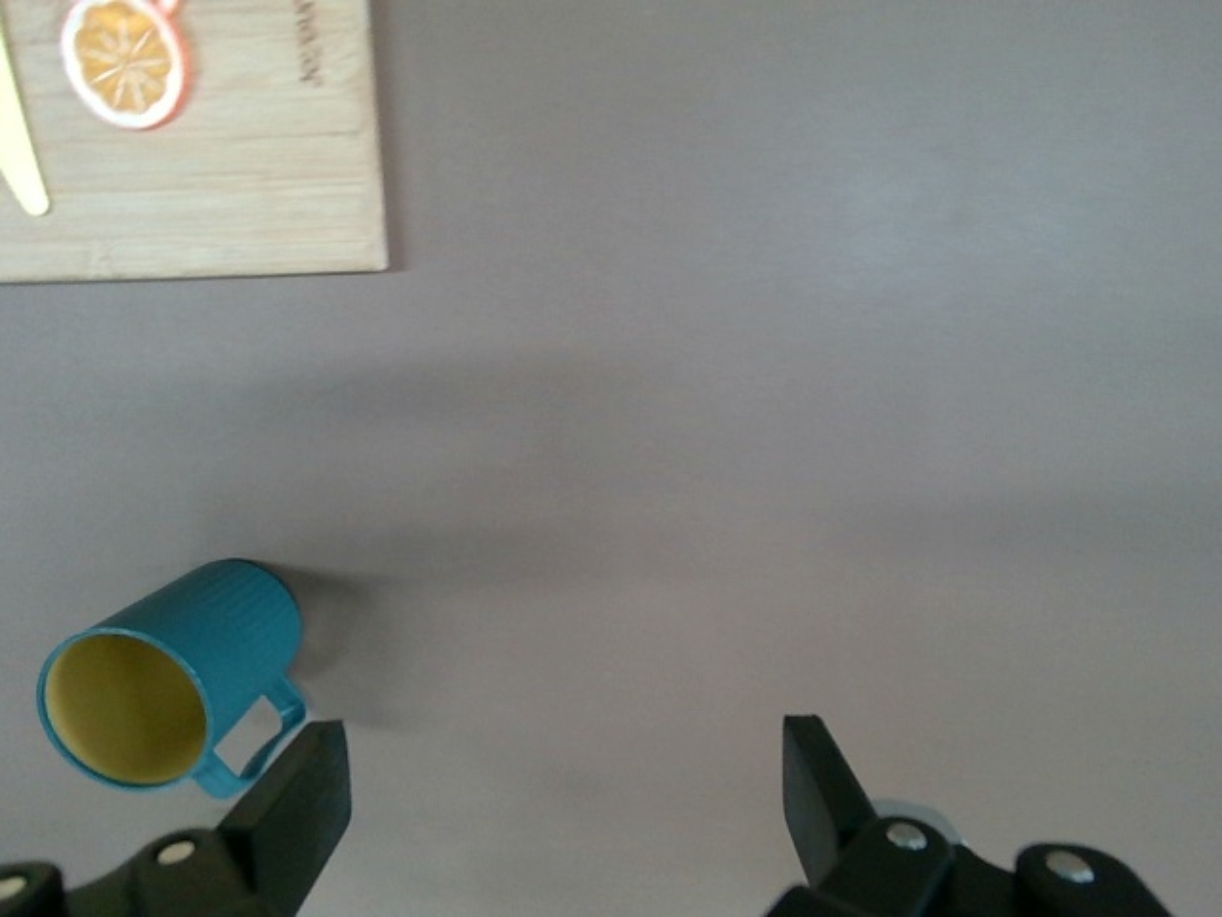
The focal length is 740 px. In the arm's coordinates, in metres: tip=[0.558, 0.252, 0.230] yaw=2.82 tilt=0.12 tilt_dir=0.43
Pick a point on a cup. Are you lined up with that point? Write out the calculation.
Cup: pixel (142, 692)
Where the gripper would land: (629, 488)
Offset right in the image ≈ -0.244 m
Offset up in the image ≈ -0.095 m
Image right, in the arm's axes = (cos(yaw), sin(yaw)) = (cos(2.82), sin(2.82)) = (-0.949, 0.316)
Image up, in the arm's axes = (-sin(yaw), cos(yaw)) = (-0.316, -0.949)
Move = offset right · image right + offset up · image up = -0.244 · (-0.949, 0.316) + (-0.095) · (-0.316, -0.949) = (0.262, 0.013) m
New position = tip + move = (0.558, 0.252) + (0.262, 0.013) = (0.820, 0.265) m
Distance to move = √(0.262² + 0.013²) = 0.262 m
Lined up (within 0.02 m)? 0.262 ≥ 0.02, so no
